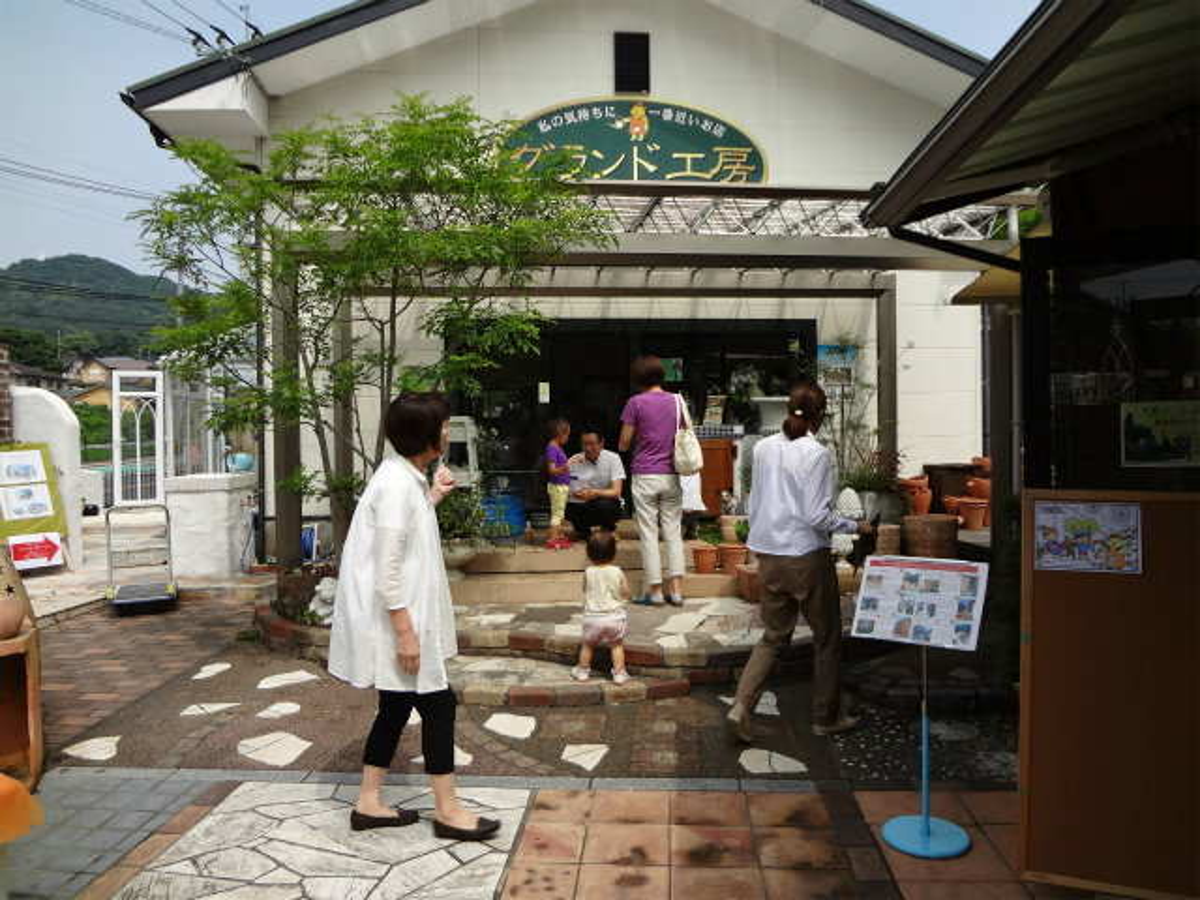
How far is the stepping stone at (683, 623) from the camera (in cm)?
665.6
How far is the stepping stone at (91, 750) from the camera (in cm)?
489.1
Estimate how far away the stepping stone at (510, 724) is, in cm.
516.8
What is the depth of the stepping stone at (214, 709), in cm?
554.3
